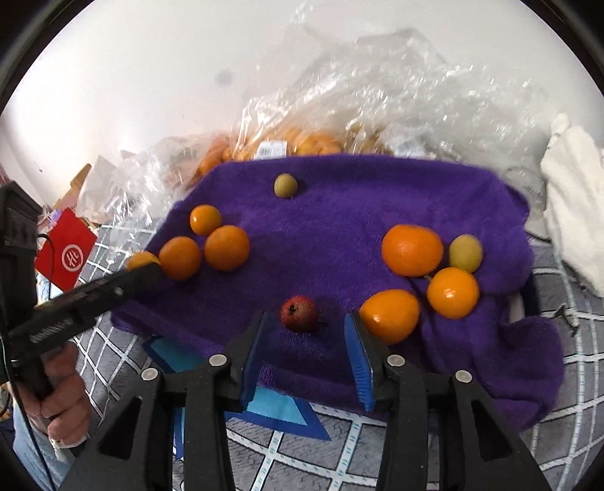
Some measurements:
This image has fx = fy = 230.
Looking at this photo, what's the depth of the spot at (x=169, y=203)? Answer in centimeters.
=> 28.1
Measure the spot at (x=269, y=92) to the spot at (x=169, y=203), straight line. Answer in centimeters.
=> 21.9
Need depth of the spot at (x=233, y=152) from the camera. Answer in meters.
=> 0.332
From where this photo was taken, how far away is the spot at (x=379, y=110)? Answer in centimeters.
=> 23.9
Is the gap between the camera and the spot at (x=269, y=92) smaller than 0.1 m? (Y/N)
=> N
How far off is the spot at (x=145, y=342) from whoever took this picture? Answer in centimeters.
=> 16.9
